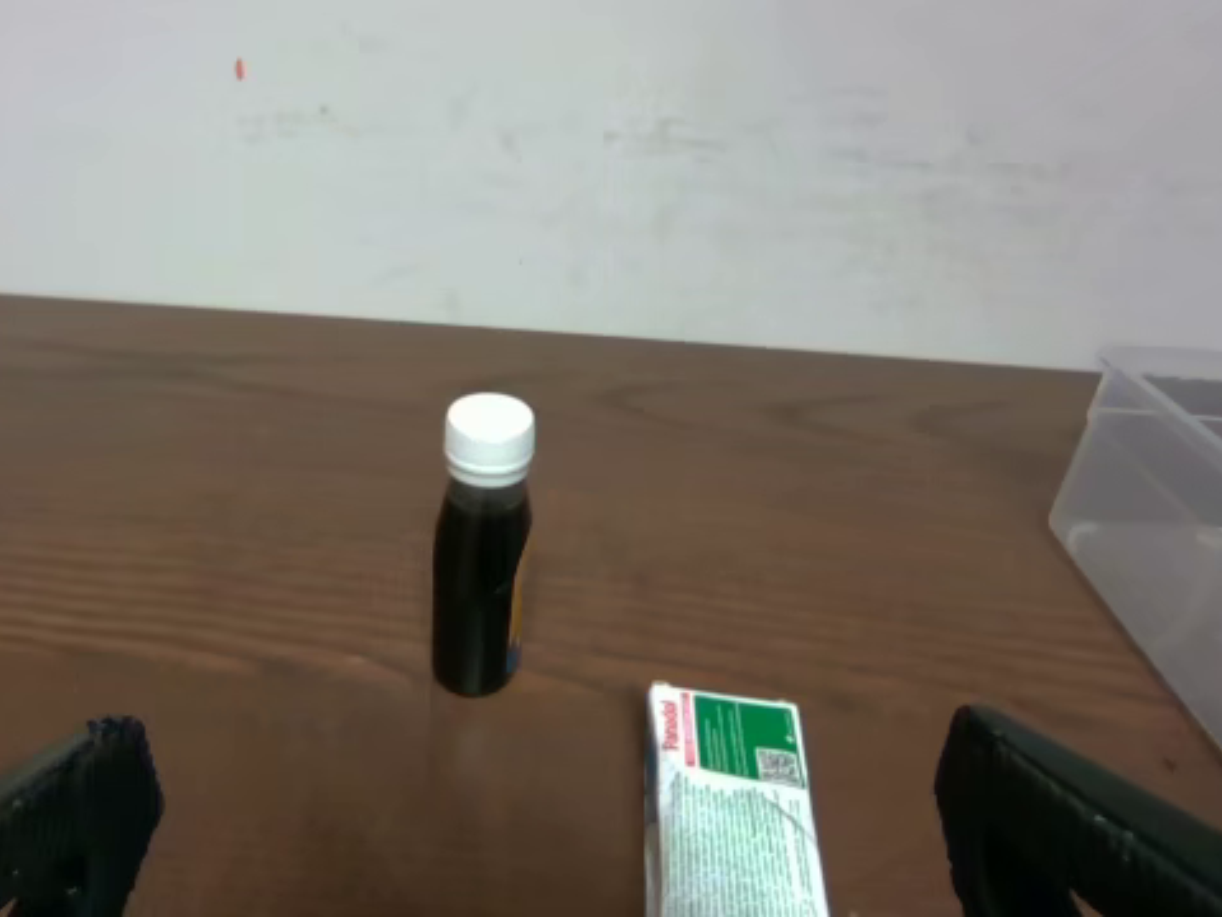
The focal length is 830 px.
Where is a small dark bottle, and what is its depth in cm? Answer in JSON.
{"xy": [484, 520], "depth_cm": 28.0}
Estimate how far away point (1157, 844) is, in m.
0.063
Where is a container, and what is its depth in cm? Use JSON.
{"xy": [1192, 520], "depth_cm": 33.9}
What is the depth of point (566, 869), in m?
0.260
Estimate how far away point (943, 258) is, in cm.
58.3
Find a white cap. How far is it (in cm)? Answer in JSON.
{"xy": [484, 431], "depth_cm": 26.8}
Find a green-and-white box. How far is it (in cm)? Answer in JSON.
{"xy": [734, 862], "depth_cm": 23.2}
